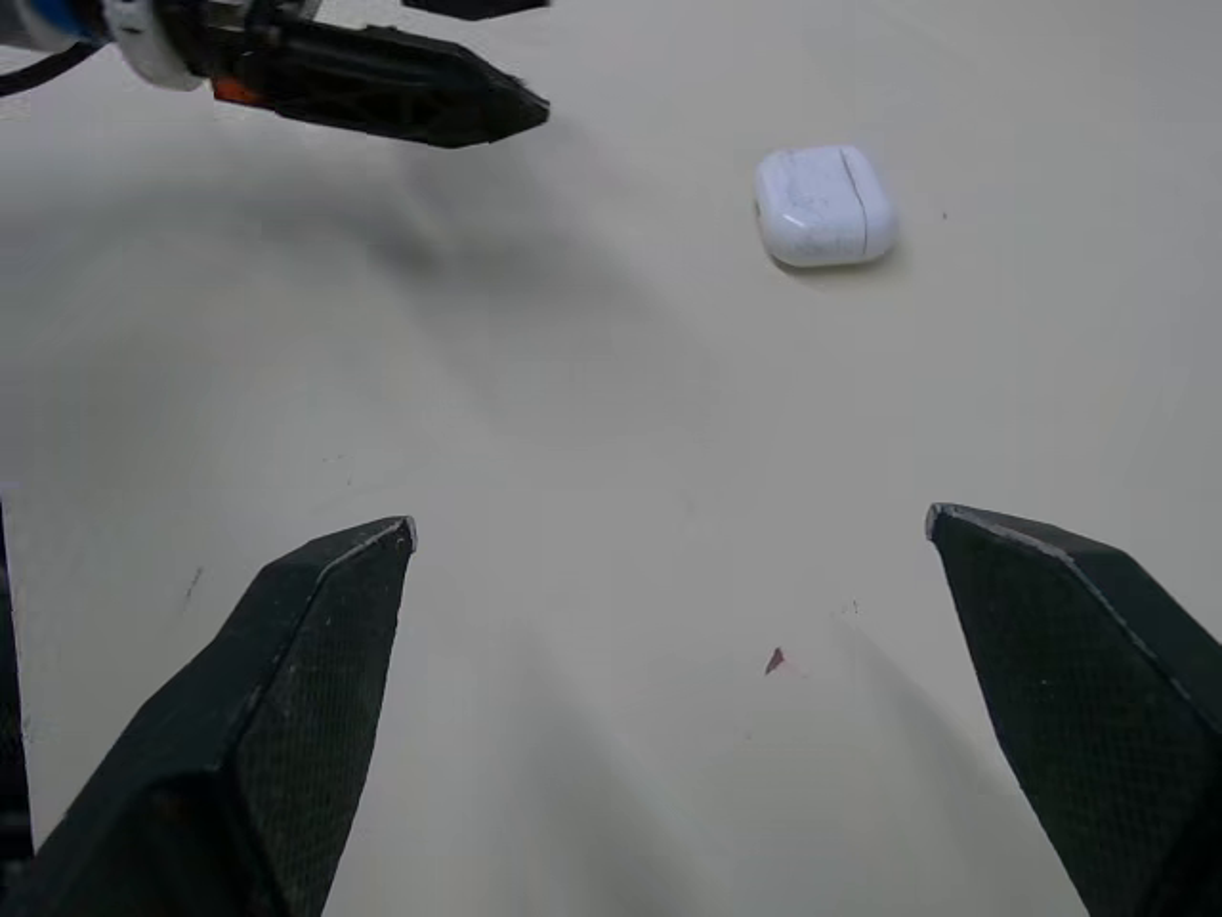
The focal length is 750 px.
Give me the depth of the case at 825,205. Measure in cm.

25.9 cm

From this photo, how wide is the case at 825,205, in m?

0.046 m

